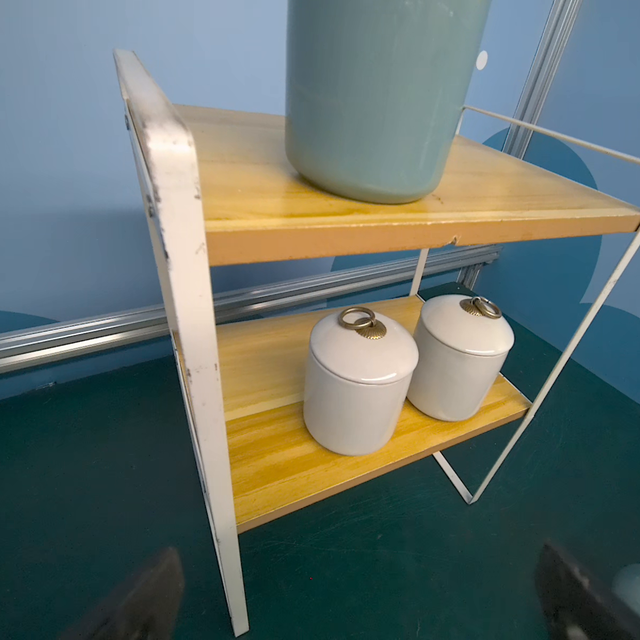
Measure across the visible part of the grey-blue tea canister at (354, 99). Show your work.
Real size ≈ 6.7 cm
Endpoints: (286, 98), (462, 102)
Size in pixels = √((462 − 286)² + (102 − 98)²) = 176 px
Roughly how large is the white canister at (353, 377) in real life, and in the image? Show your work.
Real size ≈ 9.5 cm
Endpoints: (330, 449), (375, 314)
Size in pixels = √((375 − 330)² + (449 − 314)²) = 142 px
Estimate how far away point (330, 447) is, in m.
0.25
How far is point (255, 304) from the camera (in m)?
0.53
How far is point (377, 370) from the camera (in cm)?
21.7
